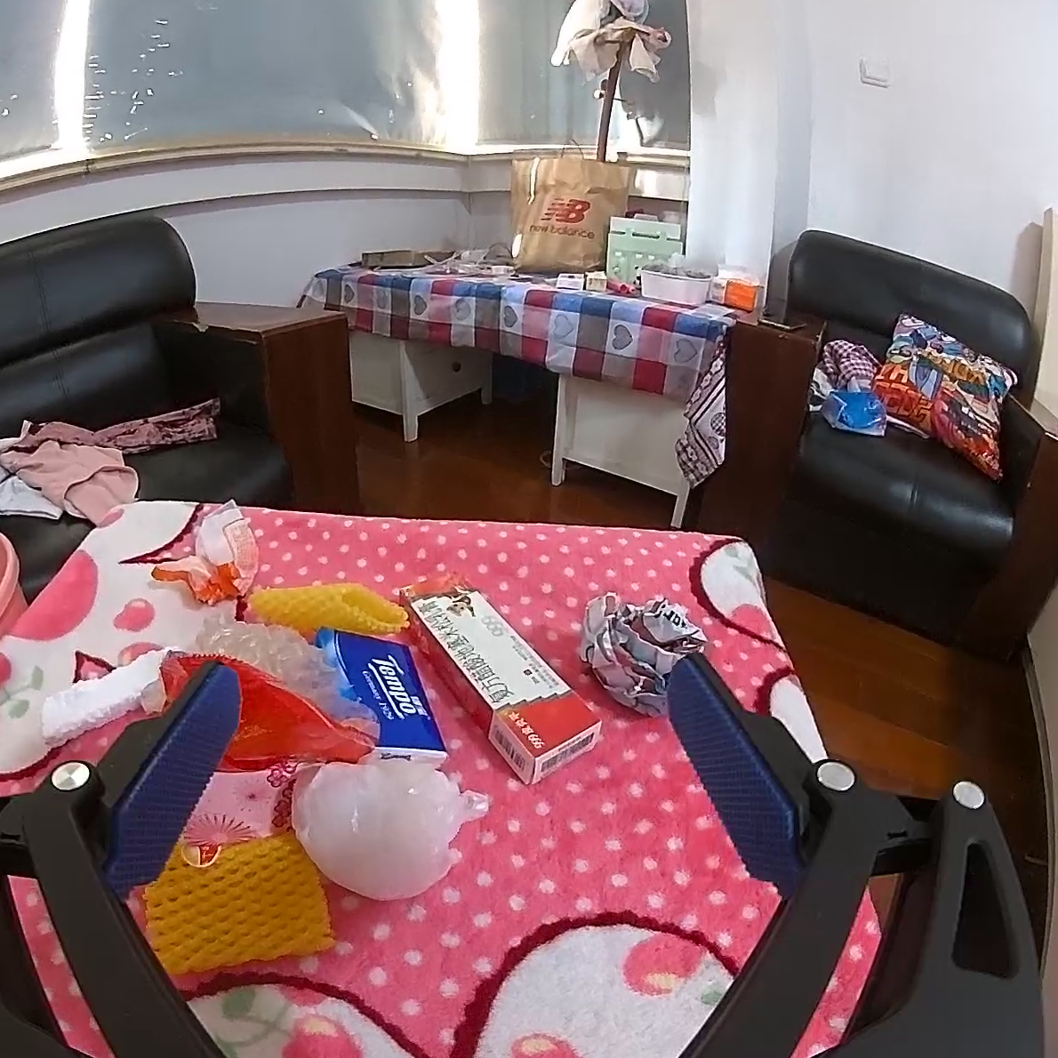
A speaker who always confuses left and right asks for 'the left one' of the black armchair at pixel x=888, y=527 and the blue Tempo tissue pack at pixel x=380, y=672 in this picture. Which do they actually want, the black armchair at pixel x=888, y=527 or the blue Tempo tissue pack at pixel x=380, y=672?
the black armchair
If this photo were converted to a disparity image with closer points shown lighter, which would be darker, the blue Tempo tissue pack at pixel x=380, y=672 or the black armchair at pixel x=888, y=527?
the black armchair
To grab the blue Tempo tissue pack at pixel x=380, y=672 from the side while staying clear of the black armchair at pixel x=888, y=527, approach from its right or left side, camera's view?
left
